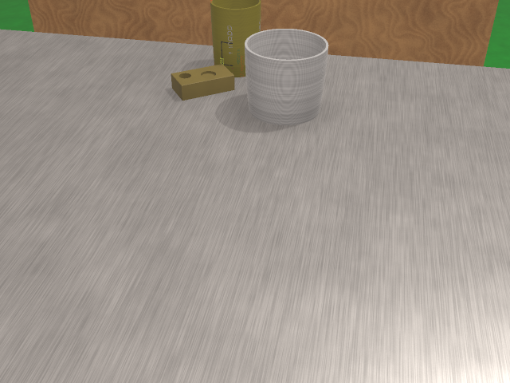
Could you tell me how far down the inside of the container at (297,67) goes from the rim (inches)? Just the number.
3.4
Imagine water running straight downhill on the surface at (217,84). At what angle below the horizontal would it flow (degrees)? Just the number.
90
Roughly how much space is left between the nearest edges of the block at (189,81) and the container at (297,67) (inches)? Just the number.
1.4
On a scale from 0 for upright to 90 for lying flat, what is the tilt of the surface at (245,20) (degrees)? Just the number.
1
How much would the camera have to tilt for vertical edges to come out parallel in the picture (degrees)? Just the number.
35
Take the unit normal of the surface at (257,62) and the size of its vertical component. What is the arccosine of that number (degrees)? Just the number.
89
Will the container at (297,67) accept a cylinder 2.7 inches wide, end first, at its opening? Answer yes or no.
yes
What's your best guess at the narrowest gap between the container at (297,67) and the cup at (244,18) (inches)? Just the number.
2.2
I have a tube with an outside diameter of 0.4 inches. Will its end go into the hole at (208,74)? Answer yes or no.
yes
